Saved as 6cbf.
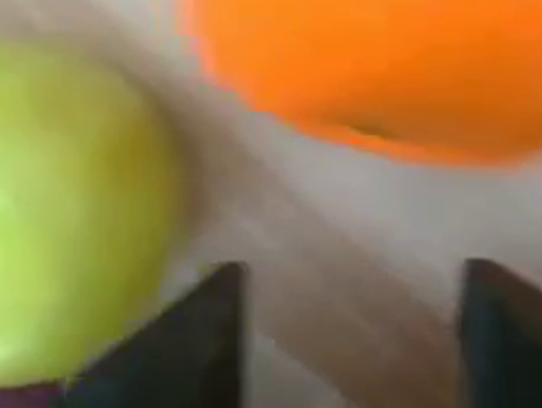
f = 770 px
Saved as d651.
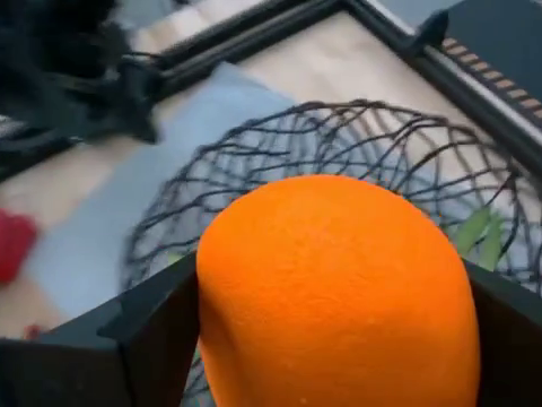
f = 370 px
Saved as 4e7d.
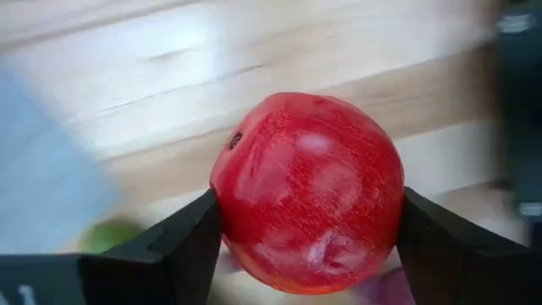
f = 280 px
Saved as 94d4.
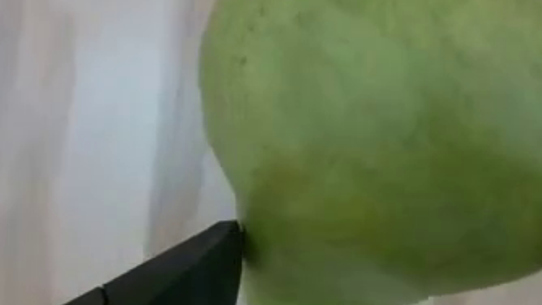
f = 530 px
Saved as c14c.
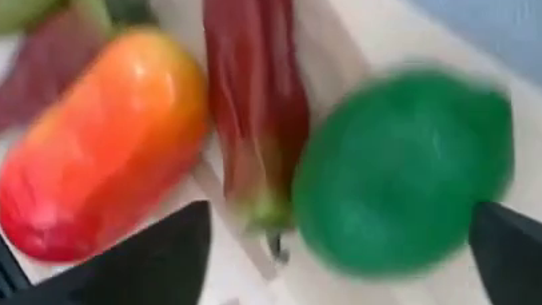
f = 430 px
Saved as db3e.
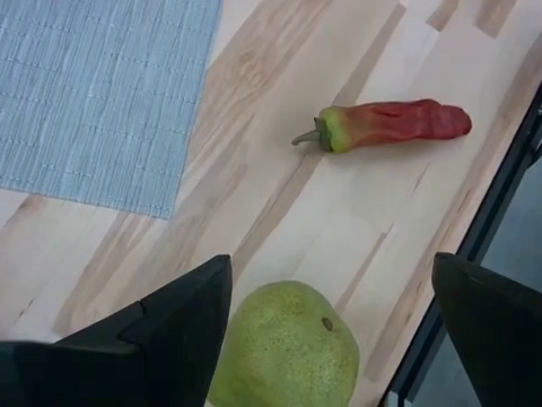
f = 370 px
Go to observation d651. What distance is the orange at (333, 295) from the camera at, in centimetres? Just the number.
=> 7.3
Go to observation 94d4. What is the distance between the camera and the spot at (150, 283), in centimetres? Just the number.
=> 7.9
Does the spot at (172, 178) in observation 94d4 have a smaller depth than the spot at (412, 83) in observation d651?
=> yep
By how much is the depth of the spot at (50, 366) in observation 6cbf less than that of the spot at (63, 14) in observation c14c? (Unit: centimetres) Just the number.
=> 6.0
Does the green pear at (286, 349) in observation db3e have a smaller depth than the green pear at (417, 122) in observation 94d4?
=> nope
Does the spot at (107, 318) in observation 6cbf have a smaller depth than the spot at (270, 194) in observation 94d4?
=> nope
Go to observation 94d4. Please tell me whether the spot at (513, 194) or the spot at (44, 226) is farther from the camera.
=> spot at (44, 226)
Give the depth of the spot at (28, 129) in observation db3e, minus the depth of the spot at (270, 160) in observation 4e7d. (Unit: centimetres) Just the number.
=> 16.9
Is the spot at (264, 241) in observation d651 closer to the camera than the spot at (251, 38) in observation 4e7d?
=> yep
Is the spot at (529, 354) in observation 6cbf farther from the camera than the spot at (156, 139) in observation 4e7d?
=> nope
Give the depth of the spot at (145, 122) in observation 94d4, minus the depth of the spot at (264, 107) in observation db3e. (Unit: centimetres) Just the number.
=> -12.6
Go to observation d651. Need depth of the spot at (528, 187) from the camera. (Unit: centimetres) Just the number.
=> 34.4
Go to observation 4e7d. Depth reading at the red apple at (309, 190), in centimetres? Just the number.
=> 8.3
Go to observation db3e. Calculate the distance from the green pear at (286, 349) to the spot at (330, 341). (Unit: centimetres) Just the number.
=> 2.6
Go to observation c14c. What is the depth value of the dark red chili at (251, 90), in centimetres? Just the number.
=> 17.0
